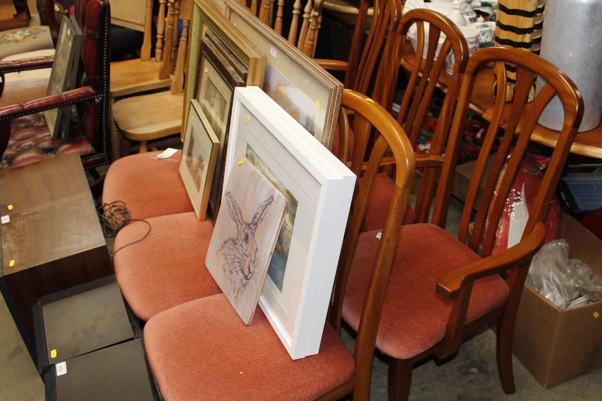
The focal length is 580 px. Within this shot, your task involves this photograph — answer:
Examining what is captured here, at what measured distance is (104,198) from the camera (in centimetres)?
198

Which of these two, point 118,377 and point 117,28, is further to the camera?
point 117,28

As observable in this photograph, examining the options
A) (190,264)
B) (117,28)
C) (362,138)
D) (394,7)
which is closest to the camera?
(362,138)

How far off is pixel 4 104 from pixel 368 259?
2.01 meters

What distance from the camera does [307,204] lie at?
1.16 metres

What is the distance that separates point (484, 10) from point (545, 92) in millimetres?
1128

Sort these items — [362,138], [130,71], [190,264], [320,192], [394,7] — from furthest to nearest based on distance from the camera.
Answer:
1. [130,71]
2. [394,7]
3. [190,264]
4. [362,138]
5. [320,192]

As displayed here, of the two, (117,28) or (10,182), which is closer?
(10,182)

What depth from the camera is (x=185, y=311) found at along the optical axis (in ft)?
4.68

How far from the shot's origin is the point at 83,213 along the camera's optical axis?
6.21 feet

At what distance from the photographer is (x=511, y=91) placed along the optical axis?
172 cm

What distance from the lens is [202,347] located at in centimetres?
132

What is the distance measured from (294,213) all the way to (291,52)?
418 mm

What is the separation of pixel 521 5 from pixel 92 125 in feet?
5.49

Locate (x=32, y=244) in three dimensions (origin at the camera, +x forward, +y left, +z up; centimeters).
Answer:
(178, 81, -13)

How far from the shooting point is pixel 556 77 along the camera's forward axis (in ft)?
4.25

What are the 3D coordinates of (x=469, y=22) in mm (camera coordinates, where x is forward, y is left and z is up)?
(2246, -653, 687)

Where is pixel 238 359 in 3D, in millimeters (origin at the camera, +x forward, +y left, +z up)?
(1292, 138, -352)

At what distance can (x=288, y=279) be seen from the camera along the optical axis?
1253 mm

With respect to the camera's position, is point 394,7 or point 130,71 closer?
point 394,7

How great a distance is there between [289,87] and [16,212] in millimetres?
1063

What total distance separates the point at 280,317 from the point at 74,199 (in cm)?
99

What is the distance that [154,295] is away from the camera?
59.7 inches
